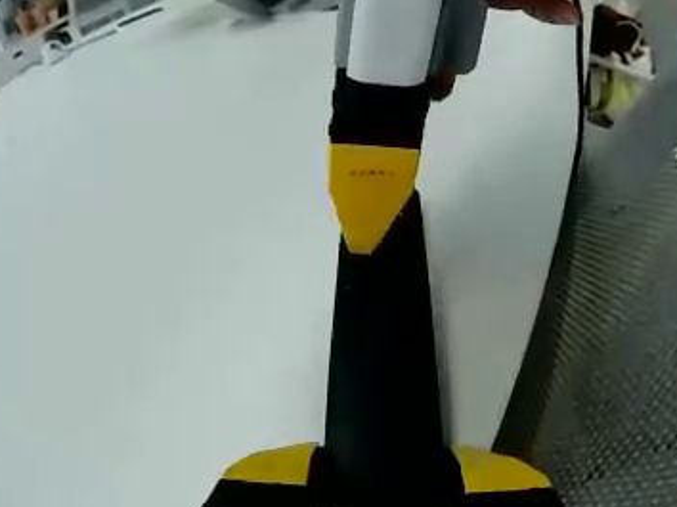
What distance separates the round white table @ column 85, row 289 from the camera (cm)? The camera is 19.1 cm from the round white table @ column 85, row 289.
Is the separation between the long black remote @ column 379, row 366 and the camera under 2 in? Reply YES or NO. NO
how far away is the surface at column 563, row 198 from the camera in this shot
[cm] It's roughly 20.0 cm from the lens.
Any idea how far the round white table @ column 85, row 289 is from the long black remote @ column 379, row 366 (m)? About 0.168 m apart.
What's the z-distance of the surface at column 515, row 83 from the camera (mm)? Estimated at 308 mm.
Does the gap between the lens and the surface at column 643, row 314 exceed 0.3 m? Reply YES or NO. NO
